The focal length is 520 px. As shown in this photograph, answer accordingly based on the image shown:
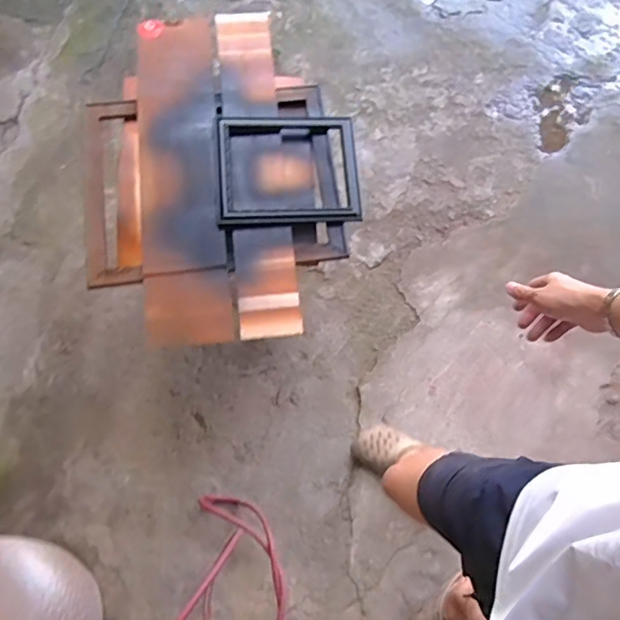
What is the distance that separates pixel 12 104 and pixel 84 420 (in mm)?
1086

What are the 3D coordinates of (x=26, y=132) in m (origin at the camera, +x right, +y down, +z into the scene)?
(-0.905, -0.566, 1.667)

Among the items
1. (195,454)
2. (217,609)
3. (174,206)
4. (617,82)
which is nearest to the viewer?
(174,206)

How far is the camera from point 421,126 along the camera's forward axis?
1.71m

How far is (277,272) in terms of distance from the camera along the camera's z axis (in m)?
1.01

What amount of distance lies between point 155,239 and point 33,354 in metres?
0.65

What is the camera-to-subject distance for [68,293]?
4.847ft

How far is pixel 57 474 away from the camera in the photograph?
1.31m

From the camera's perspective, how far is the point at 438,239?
5.150 ft

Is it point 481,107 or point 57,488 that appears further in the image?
point 481,107

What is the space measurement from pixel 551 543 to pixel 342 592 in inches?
36.49

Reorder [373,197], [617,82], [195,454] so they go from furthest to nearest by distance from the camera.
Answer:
[617,82]
[373,197]
[195,454]

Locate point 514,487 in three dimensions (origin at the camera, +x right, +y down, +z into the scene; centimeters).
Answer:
(22.3, 19.4, 57.2)

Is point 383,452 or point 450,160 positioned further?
point 450,160

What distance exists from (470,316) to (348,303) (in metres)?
0.35

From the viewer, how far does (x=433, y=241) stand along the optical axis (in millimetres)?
1566

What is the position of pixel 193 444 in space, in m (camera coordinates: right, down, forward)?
(-0.297, 0.344, 1.333)

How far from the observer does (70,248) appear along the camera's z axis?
4.987 ft

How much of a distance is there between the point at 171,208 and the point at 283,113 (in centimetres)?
31.4

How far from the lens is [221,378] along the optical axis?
140.1 centimetres

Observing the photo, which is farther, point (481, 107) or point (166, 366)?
point (481, 107)

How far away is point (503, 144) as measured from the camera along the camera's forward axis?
1692mm

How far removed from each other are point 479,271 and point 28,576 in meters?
1.29
